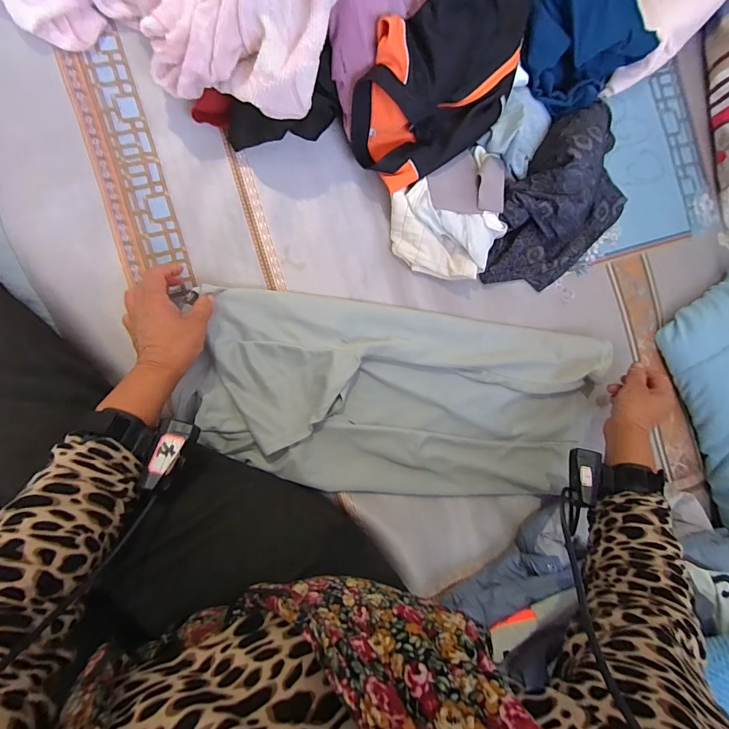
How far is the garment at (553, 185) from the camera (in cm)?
55.2
